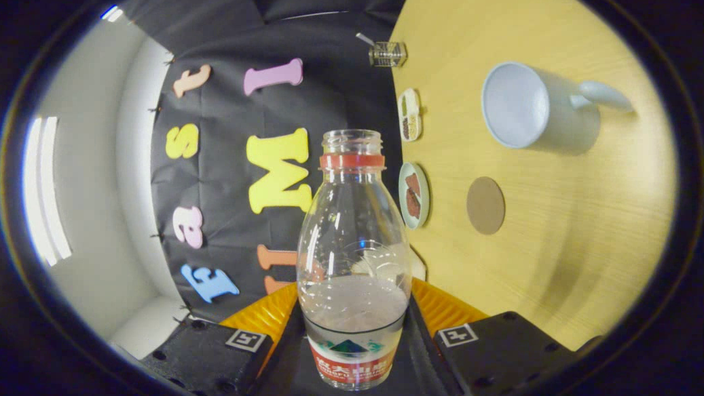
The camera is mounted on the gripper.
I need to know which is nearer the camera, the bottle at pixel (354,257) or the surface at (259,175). The bottle at pixel (354,257).
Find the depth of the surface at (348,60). Approximately 795 millimetres.
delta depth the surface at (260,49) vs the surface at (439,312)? Approximately 707 millimetres.
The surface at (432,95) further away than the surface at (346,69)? No.
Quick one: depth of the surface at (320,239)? Approximately 95 millimetres.
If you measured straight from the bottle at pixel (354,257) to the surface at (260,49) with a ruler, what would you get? Approximately 1212 millimetres.
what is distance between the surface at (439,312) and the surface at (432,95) Approximately 553 millimetres.
